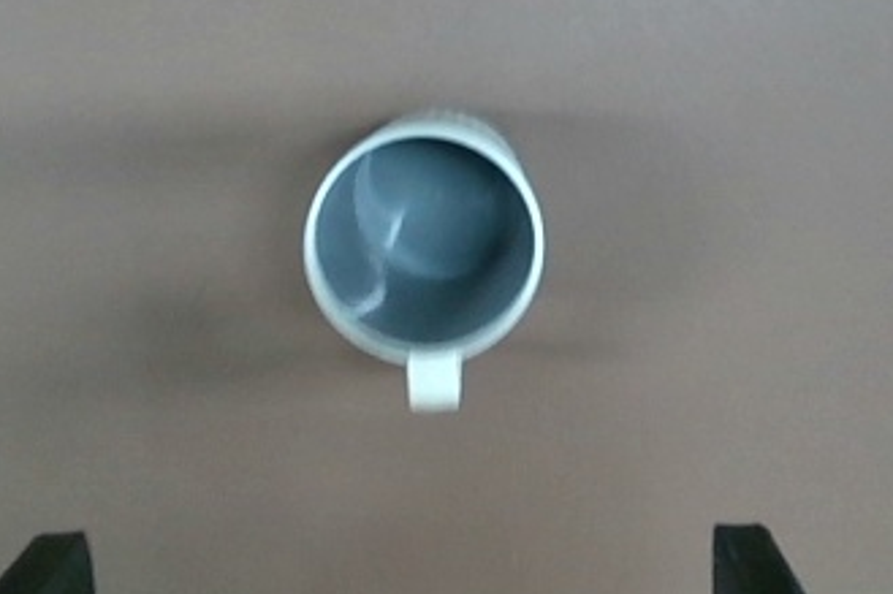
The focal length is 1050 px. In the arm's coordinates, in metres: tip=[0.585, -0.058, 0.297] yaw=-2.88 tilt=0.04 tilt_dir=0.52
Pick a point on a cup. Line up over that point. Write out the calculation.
Cup: at (422, 229)
Where the gripper would land: (468, 217)
Gap right in the image ≈ -0.020 m
Gap up in the image ≈ -0.005 m
Image right, in the arm's axes = (cos(yaw), sin(yaw)) = (cos(-2.88), sin(-2.88)) = (-0.966, -0.259)
Image up, in the arm's axes = (-sin(yaw), cos(yaw)) = (0.259, -0.966)
Move = gap right × image right + gap up × image up = -0.020 × (-0.966, -0.259) + (-0.005) × (0.259, -0.966) = (0.018, 0.010) m
Target = tip + move = (0.585, -0.058) + (0.018, 0.010) = (0.603, -0.048) m
Length of the move = √(0.018² + 0.010²) = 0.021 m
Lined up before moving (within 0.02 m)? 0.021 ≥ 0.02, so no
